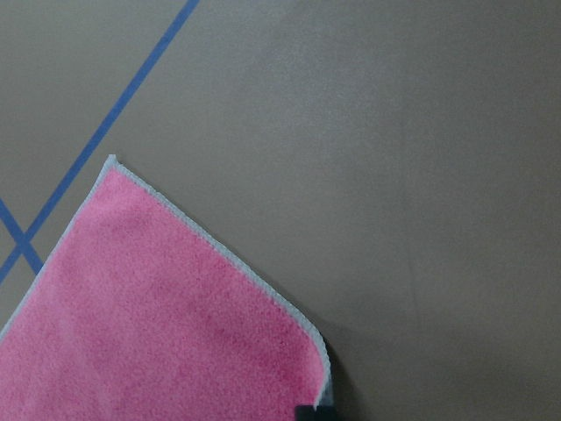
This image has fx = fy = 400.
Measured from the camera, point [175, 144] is 26.5 cm away.
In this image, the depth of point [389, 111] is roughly 20.9 cm.
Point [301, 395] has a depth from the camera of 19.3 cm.
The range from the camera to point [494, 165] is 18.4 cm.
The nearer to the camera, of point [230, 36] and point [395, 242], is point [395, 242].
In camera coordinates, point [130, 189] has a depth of 27.1 cm.
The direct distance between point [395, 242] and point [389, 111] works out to 6.8 cm.
